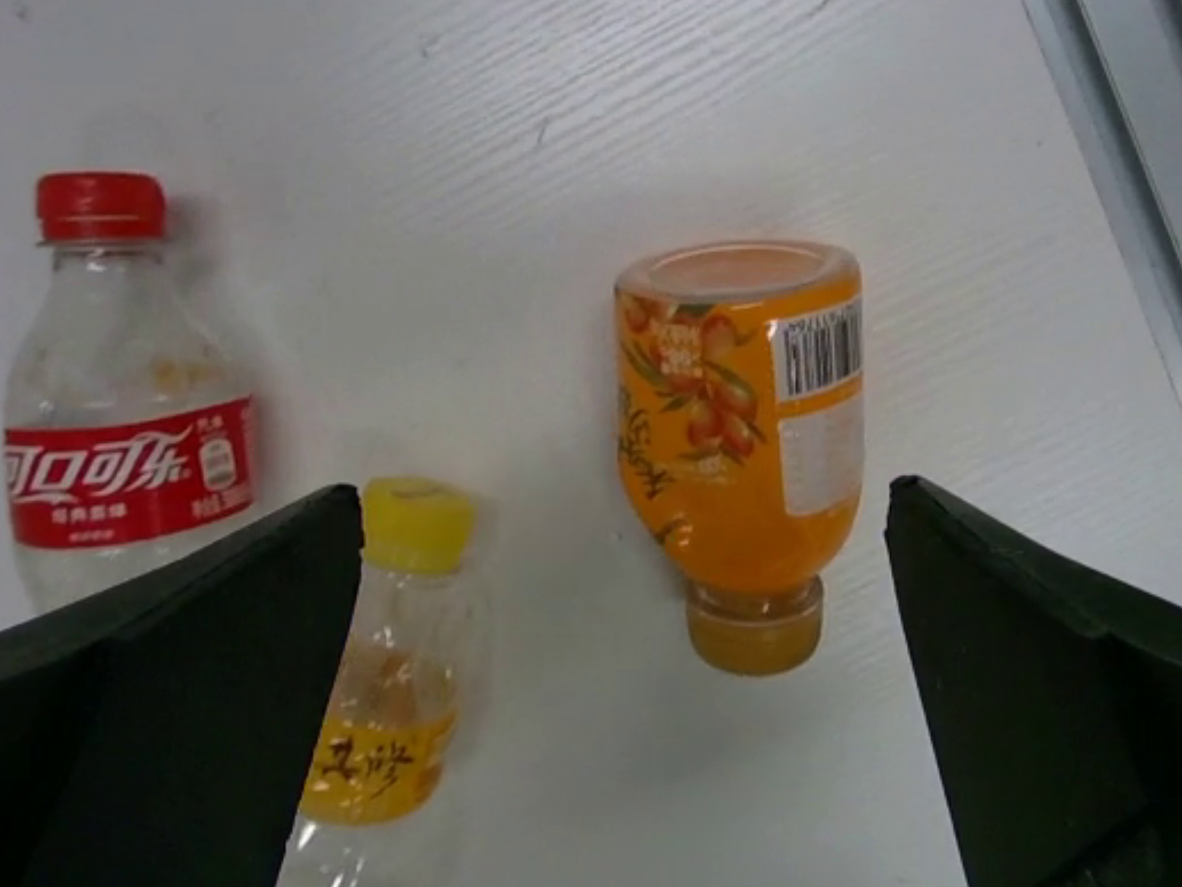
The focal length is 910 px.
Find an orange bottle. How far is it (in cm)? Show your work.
Position in the image: (739, 444)
Opposite edges: (618, 460), (863, 456)
Size in the image = sqrt((863 - 618)^2 + (460 - 456)^2) = 245 px
Real size: about 6.3 cm
Distance = focal length * real size / size in the image = 910 * 6.3 / 245 = 23.4 cm
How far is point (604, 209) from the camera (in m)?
0.267
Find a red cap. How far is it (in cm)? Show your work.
Position in the image: (81, 204)
Opposite edges: (101, 172), (101, 238)
Size in the image = 238 - 172 = 66 px
Real size: about 1.7 cm
Distance = focal length * real size / size in the image = 910 * 1.7 / 66 = 23.4 cm
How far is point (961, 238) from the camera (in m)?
0.270
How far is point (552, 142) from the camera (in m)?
0.264
